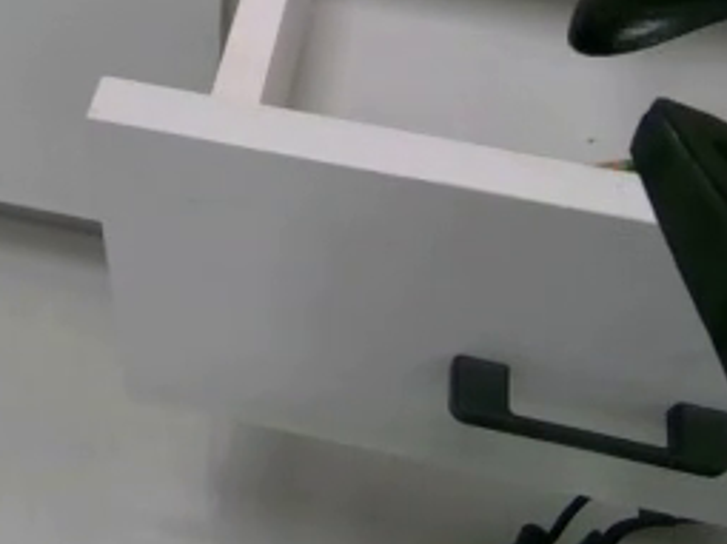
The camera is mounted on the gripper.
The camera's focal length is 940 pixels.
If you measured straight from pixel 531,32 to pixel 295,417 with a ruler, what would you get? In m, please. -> About 0.280 m apart.
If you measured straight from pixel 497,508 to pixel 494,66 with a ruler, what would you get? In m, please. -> About 0.359 m apart.
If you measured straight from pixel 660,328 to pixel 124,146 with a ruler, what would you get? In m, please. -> About 0.190 m apart.
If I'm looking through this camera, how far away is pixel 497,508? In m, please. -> 0.744 m, roughly.
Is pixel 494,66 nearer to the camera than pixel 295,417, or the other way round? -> Pixel 295,417 is closer.
